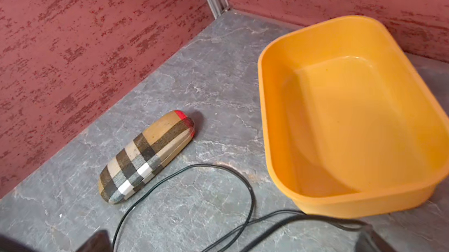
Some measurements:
### If this photo were printed on thin paper and viewed from the front, which side would the plaid case at (150,152) be on, right or left?
left

### If you faced the camera, which of your ears, left or right, would be nearer to the plaid case at (150,152)?
right

